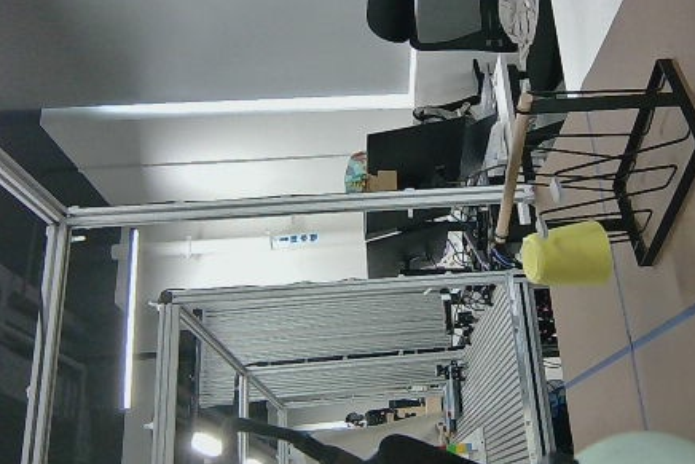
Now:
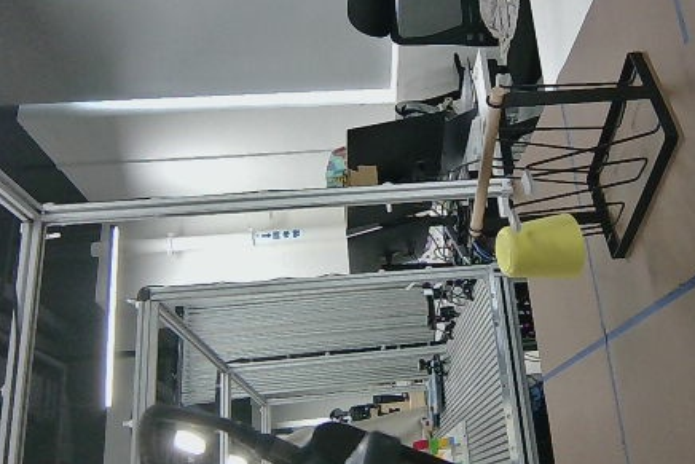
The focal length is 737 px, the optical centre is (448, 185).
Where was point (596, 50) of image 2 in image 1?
[623, 56]
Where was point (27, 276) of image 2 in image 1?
[53, 279]
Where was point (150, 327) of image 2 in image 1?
[171, 330]
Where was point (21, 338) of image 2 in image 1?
[46, 340]
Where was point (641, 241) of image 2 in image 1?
[669, 249]
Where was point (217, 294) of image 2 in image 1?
[236, 297]
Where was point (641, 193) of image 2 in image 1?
[670, 201]
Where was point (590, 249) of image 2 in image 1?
[616, 257]
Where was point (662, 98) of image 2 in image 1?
[692, 105]
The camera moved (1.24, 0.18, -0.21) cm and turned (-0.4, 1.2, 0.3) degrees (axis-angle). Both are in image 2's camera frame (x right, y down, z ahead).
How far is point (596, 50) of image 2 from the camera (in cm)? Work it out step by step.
In image 1: (623, 56)
Lens distortion: small
With the camera's turn undone = (623, 56) rotated by (0.4, -1.2, -0.3) degrees = (606, 50)
Shift in x = 606 − 596 = 10 px
Pixels from centre = 606 − 448 = 158 px
Depth = (focal length × move right − pixels from centre × move ahead) / shift = (737 × 1.24 − 158 × (-0.21)) / 10 = (913.88 − (-33.18)) / 10 = 947.06 / 10 = 94.7 cm
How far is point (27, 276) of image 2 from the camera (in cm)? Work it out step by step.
In image 1: (53, 279)
Lens distortion: small
With the camera's turn undone = (53, 279) rotated by (0.4, -1.2, -0.3) degrees = (34, 277)
Shift in x = 34 − 27 = 7 px, too small to triangulate
Estimated depth ≈ 131.1 cm
